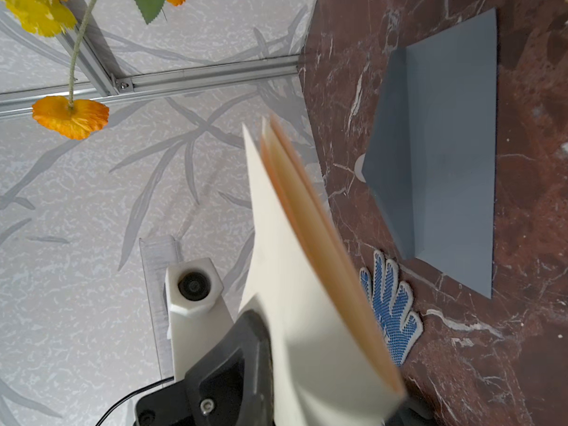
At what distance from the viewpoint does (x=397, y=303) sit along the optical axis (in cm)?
44.4

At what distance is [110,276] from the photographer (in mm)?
642

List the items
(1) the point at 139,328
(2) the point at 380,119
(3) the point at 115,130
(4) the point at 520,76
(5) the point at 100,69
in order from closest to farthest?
(4) the point at 520,76 < (2) the point at 380,119 < (5) the point at 100,69 < (1) the point at 139,328 < (3) the point at 115,130

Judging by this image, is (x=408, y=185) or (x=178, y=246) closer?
(x=408, y=185)

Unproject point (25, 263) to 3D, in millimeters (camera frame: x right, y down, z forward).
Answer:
(-495, 91, 622)

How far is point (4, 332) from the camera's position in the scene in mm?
601

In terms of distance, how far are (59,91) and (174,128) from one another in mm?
215

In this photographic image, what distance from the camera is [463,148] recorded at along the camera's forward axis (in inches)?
11.04

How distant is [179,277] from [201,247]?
476 mm

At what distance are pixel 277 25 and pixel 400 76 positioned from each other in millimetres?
379

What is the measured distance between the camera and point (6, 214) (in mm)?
629

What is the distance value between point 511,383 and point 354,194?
12.81 inches

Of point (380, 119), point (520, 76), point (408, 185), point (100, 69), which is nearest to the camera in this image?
point (520, 76)

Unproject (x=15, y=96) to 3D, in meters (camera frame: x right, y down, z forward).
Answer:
(-0.511, -0.205, 0.633)

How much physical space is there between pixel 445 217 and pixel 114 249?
1.995 ft

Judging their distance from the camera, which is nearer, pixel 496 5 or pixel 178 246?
pixel 496 5

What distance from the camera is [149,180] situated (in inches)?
26.71

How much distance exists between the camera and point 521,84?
0.220m

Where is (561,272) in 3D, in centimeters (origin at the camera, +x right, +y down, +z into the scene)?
(19.5, 3.9, 21.4)

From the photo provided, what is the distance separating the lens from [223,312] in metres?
0.213

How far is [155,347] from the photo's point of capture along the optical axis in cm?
63.6

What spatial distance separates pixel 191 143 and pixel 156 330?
0.368 meters

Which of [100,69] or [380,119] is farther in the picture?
[100,69]
